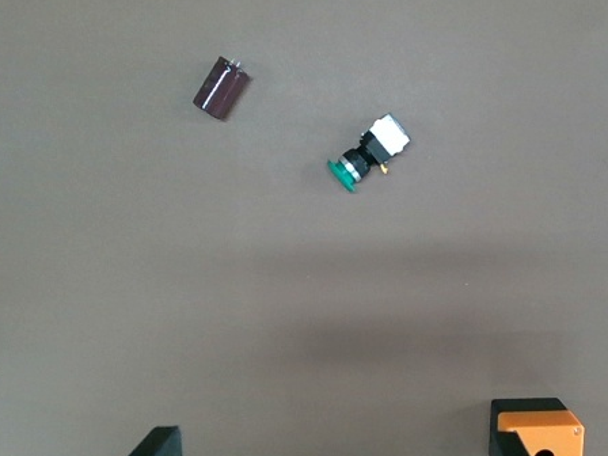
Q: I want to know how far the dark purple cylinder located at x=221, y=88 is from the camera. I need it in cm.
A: 48.7
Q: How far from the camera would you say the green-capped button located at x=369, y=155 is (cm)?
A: 50.3
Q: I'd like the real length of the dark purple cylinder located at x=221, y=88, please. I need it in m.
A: 0.054
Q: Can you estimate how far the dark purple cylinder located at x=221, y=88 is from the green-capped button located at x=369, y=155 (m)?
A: 0.150
